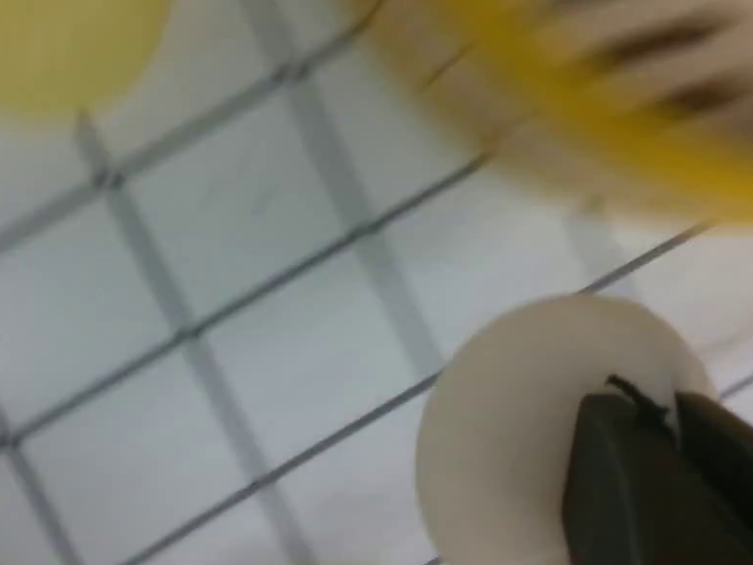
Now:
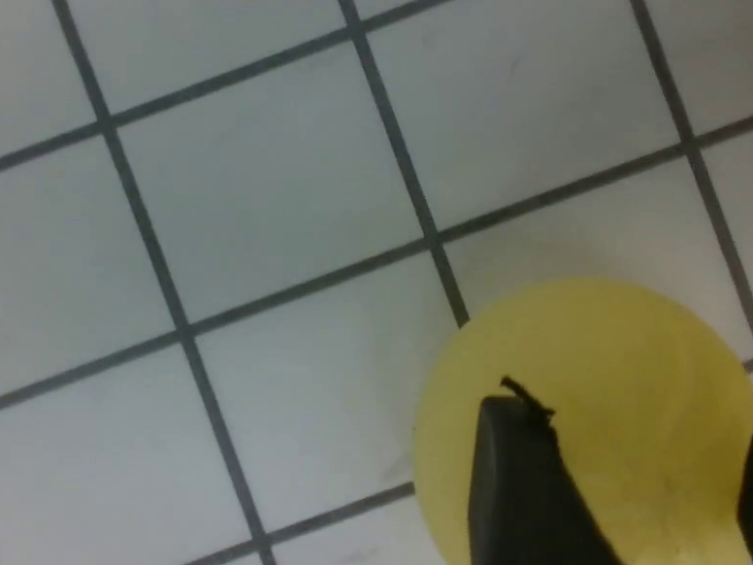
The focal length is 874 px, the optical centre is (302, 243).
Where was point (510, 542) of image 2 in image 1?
on the gripper
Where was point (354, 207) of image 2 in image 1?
out of view
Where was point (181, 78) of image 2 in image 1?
out of view
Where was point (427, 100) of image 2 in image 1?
out of view
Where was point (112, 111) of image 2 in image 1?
out of view
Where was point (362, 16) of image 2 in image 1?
out of view
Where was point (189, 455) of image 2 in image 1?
out of view
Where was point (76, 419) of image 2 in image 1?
out of view
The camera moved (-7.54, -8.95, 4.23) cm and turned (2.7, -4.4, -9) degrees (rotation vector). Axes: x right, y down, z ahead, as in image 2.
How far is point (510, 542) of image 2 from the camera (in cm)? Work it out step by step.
Same point in image 1: it moves with the camera, so can't triangulate
Depth: about 8.6 cm
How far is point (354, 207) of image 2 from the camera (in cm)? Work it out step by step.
Same point in image 1: out of view, so can't triangulate
Depth: about 16.0 cm
